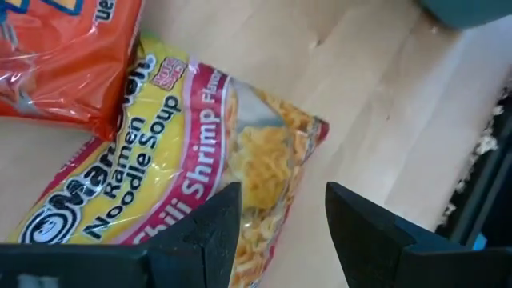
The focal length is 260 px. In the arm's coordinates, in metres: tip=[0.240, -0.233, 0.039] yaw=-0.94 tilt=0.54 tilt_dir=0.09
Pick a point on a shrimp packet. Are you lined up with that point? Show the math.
Shrimp packet: pixel (173, 163)
Spot straight below the gripper: (275, 190)
Error right in the image ≈ -0.044 m
Error up in the image ≈ 0.012 m
Image right, in the arm's axes = (cos(yaw), sin(yaw)) = (cos(-0.94), sin(-0.94)) = (0.590, -0.808)
Image up, in the arm's axes = (-sin(yaw), cos(yaw)) = (0.808, 0.590)
Move = error right × image right + error up × image up = -0.044 × (0.590, -0.808) + 0.012 × (0.808, 0.590) = (-0.016, 0.043) m
Target = tip + move = (0.240, -0.233) + (-0.016, 0.043) = (0.224, -0.190) m
Distance to move = √((-0.016)² + 0.043²) = 0.046 m
Lined up (within 0.02 m)? 0.046 ≥ 0.02, so no
